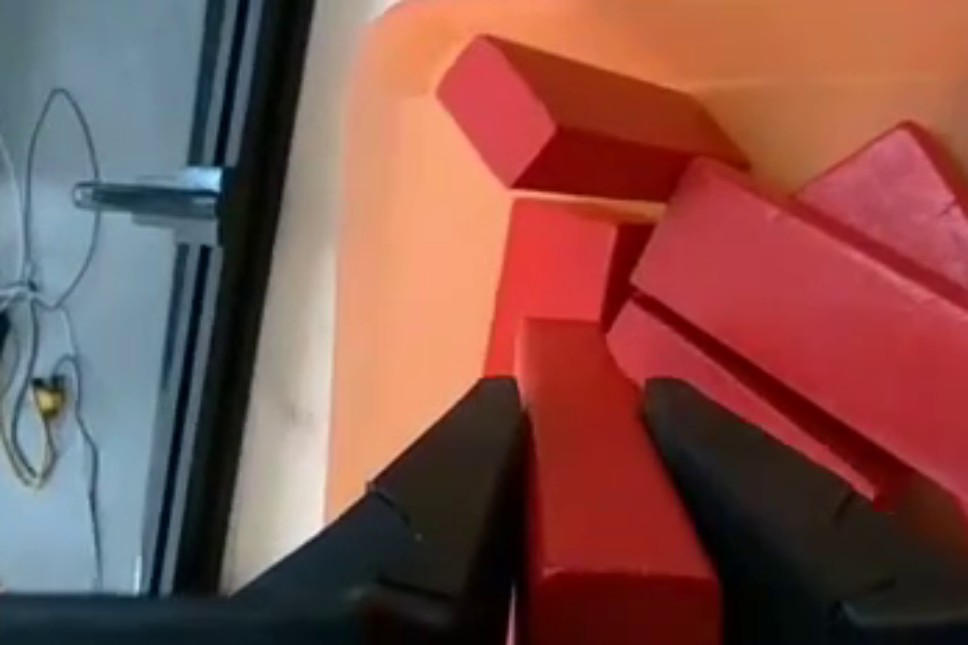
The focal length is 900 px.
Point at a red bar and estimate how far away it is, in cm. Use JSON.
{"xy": [955, 385], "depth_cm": 13.9}
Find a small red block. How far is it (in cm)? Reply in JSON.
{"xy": [657, 351], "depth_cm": 17.3}
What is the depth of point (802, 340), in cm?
15.3
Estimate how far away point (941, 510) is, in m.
0.15
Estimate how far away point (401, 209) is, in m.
0.27
